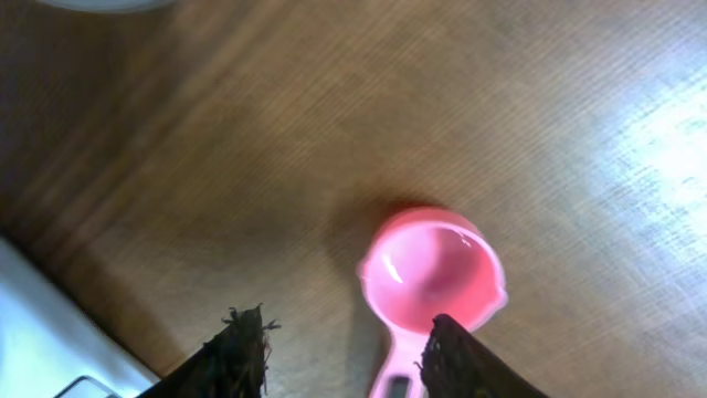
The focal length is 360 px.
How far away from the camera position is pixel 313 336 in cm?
16.4

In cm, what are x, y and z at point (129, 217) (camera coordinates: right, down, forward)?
(-9.8, 0.8, 15.8)

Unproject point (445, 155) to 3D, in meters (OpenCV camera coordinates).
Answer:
(0.035, -0.016, 0.132)

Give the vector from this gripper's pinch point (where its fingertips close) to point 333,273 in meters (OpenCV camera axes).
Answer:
(-0.007, -0.003, 0.058)

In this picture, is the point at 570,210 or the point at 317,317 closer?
the point at 570,210

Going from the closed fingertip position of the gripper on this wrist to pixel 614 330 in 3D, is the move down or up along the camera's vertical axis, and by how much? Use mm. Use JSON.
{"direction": "down", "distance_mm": 18}

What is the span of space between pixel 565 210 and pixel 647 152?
32mm

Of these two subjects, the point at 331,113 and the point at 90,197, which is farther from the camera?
the point at 90,197

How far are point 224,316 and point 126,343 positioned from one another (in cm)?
5.9

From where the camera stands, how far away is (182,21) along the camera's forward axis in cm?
13.1

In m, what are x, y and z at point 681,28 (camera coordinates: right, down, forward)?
(0.103, -0.053, 0.111)

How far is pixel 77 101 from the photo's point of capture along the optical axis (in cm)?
14.6

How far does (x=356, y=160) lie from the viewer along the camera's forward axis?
0.451 ft

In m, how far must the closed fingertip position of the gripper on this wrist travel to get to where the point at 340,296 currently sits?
0.062

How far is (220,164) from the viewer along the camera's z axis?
0.477 feet

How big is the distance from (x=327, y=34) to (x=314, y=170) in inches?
1.95

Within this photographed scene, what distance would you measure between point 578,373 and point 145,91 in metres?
0.213

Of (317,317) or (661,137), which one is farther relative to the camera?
(317,317)

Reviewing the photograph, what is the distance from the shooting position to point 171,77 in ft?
0.451

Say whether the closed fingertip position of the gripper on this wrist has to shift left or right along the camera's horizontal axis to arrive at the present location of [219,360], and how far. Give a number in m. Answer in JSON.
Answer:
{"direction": "left", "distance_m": 0.024}

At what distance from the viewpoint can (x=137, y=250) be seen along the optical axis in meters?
0.163

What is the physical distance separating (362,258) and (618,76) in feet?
0.362

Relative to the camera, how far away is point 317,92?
0.132 metres

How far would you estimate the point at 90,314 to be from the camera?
178 millimetres

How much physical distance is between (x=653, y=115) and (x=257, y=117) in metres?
0.139
